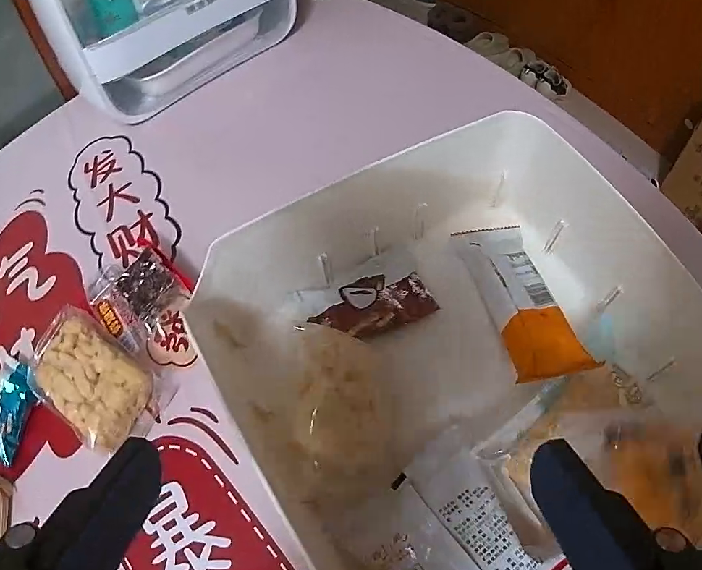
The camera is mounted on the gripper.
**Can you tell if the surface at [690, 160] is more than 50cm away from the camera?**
yes

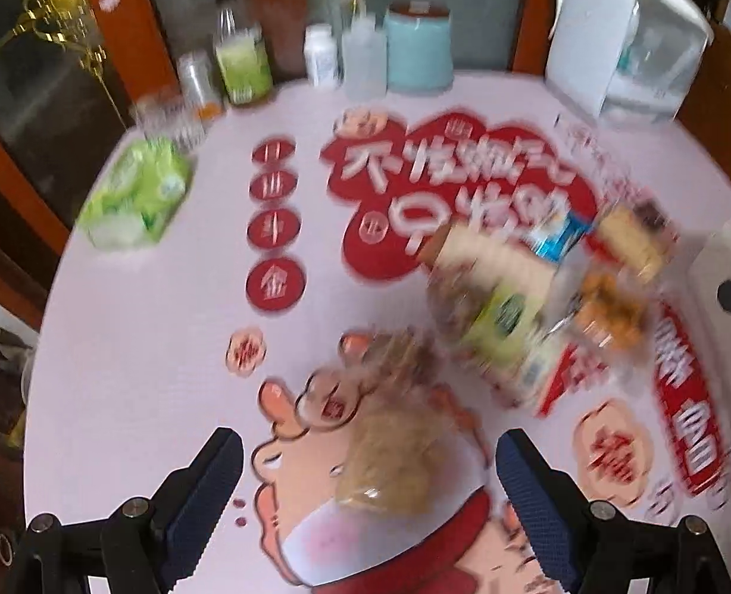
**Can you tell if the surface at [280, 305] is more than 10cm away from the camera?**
yes

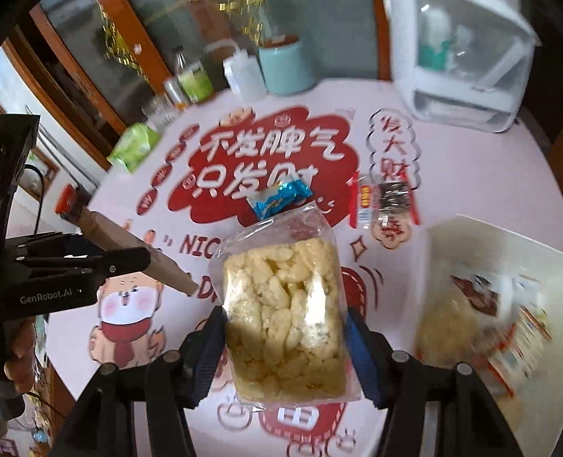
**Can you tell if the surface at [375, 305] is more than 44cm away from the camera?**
no

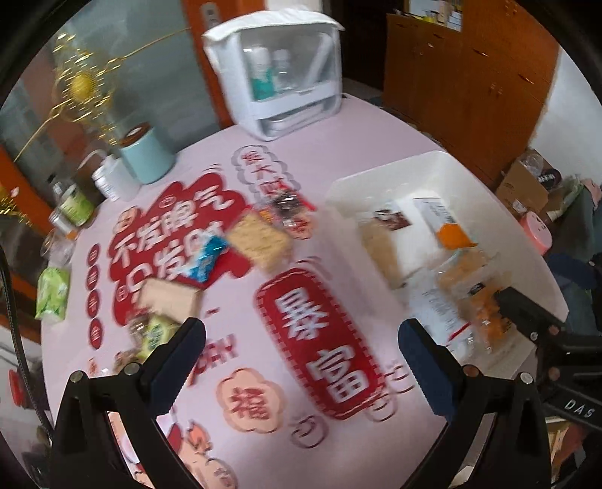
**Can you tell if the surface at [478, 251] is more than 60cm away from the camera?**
no

